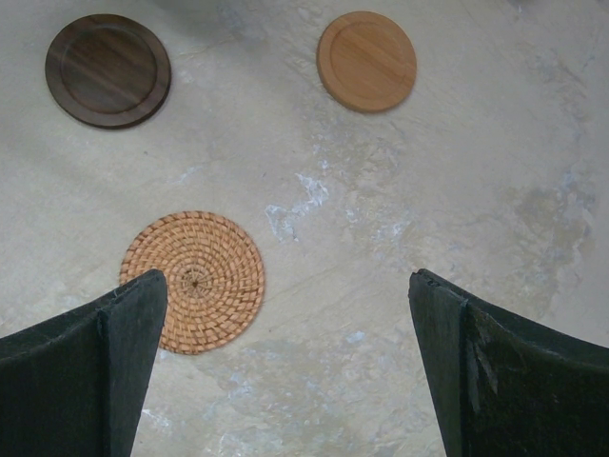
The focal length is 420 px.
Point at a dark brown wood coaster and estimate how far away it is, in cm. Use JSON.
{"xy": [108, 73], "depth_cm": 31.2}
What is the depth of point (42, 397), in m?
0.075
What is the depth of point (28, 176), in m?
0.300
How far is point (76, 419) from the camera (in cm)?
8.7
